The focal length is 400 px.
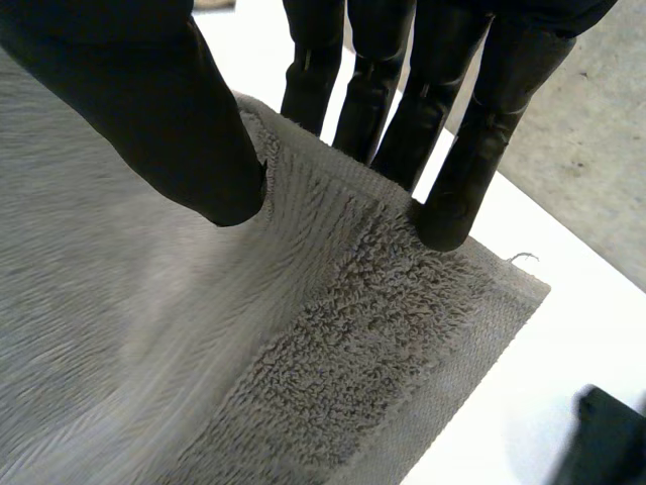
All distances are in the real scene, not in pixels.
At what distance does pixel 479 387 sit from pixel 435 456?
0.074m

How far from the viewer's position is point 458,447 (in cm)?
25.4

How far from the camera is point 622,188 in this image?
1.700 ft

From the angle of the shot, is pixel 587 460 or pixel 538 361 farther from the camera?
pixel 538 361

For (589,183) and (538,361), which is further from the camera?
(589,183)

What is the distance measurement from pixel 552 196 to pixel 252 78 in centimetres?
45.8

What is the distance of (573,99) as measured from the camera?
0.533 metres

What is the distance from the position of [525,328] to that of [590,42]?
15.59 inches

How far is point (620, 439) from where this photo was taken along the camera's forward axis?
27.8cm

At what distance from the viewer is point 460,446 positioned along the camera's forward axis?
0.254m

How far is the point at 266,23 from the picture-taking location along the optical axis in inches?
27.24

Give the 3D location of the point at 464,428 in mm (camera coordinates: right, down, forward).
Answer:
(97, 127, 264)

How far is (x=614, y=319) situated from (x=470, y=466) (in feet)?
1.011

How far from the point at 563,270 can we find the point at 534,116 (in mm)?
236

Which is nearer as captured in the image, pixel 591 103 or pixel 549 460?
pixel 549 460

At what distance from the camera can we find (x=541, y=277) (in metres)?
0.441

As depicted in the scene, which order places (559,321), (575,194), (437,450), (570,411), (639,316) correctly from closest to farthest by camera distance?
(437,450), (570,411), (559,321), (639,316), (575,194)

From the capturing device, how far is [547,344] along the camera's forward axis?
0.361 metres

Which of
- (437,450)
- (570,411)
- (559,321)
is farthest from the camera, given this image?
(559,321)

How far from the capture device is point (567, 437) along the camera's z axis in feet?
0.962

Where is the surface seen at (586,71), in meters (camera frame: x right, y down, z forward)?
(0.350, -0.220, 0.515)

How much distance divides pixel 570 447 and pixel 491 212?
29.2cm

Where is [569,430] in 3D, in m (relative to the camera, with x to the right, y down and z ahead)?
(0.189, 0.145, 0.298)
